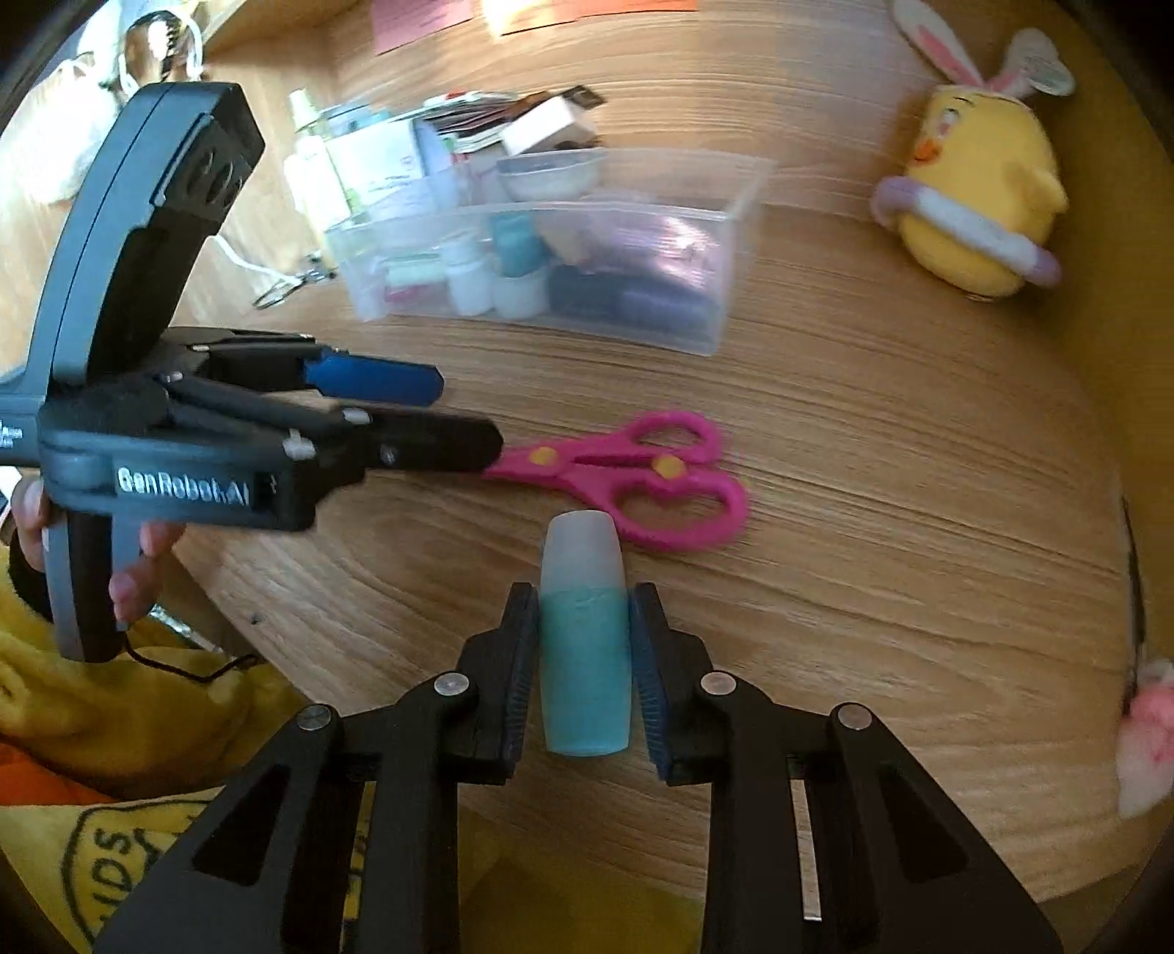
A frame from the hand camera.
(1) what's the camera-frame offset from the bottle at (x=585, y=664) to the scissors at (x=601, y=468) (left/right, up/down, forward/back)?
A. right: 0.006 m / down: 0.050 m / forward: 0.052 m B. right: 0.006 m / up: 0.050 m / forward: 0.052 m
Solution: B
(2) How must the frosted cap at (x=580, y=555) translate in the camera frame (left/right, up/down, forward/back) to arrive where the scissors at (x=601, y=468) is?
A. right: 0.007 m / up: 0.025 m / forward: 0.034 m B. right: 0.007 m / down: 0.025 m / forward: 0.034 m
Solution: A
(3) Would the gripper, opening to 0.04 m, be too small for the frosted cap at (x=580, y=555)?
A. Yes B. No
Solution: B
